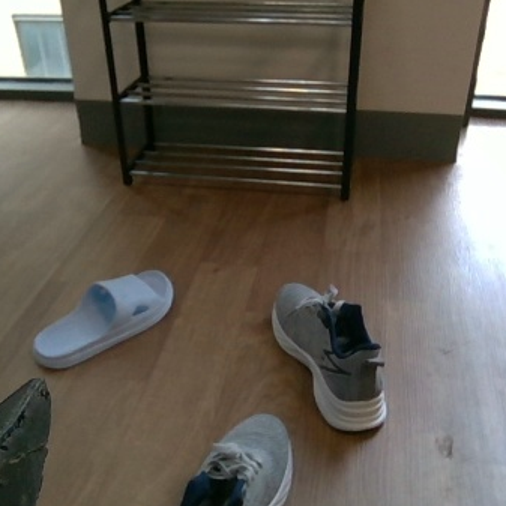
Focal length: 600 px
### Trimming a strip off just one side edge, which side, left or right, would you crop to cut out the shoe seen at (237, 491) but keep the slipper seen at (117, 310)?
Right.

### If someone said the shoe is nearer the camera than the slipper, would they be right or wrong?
Right.

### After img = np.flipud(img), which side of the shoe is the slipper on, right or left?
Left.

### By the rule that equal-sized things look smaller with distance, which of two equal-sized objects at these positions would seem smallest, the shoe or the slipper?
The slipper.

